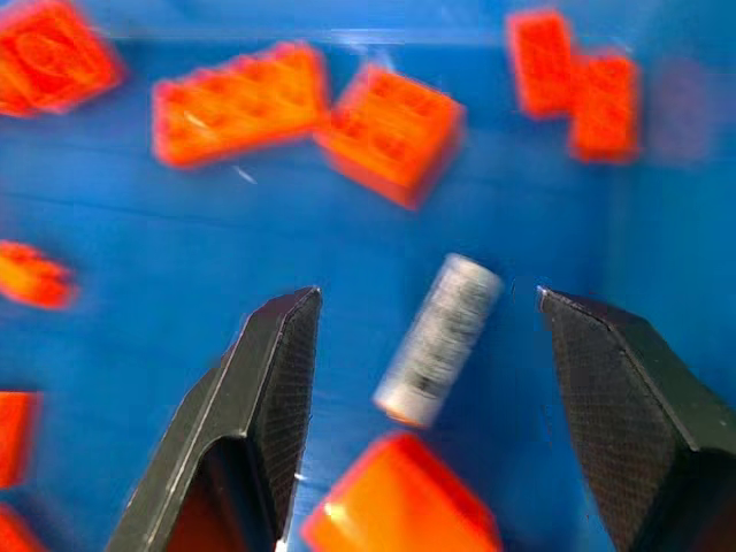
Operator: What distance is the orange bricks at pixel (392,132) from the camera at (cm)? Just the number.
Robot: 15
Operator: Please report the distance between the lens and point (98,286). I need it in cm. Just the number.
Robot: 18
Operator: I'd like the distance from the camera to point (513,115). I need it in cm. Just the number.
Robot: 16
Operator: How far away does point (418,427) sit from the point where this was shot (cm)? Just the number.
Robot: 14
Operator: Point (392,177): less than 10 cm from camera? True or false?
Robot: False.
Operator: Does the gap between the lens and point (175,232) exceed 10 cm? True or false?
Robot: True.
